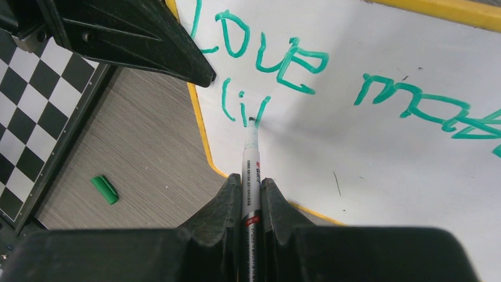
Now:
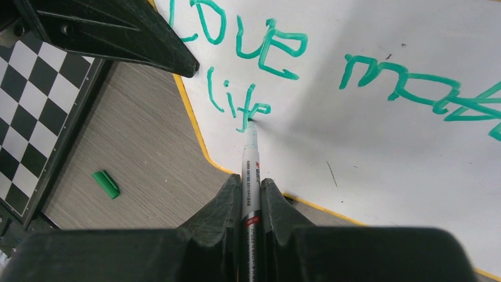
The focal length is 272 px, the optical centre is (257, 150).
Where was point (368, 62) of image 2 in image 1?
[385, 82]
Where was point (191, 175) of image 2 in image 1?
[192, 182]
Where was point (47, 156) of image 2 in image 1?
[44, 160]
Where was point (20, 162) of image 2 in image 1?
[15, 166]
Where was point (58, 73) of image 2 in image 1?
[60, 76]
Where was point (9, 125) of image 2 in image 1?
[5, 127]
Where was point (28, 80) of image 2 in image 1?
[28, 83]
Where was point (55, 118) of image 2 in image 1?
[55, 121]
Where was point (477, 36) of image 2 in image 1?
[489, 65]
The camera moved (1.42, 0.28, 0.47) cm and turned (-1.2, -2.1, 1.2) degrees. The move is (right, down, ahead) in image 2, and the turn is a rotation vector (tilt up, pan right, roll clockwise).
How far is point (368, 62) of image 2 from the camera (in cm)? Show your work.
Match in image 1: (385, 82)
Lens distortion: small
With the camera's turn undone = (385, 82) rotated by (1.2, 2.1, -1.2) degrees = (397, 72)
Disparity in x = 397 − 368 = 29 px
Pixels from centre = 397 − 257 = 140 px
Depth = (focal length × move right − pixels from centre × move ahead) / disparity = (272 × 1.42 − 140 × 0.47) / 29 = (386.24 − 65.8) / 29 = 320.44 / 29 = 11.0 cm
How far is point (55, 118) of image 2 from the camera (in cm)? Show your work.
Match in image 1: (55, 121)
Lens distortion: small
With the camera's turn undone = (55, 121) rotated by (1.2, 2.1, -1.2) degrees = (69, 120)
Disparity in x = 69 − 55 = 14 px
Pixels from centre = 69 − 257 = -188 px
Depth = (focal length × move right − pixels from centre × move ahead) / disparity = (272 × 1.42 − (-188) × 0.47) / 14 = (386.24 − (-88.36)) / 14 = 474.6 / 14 = 33.9 cm
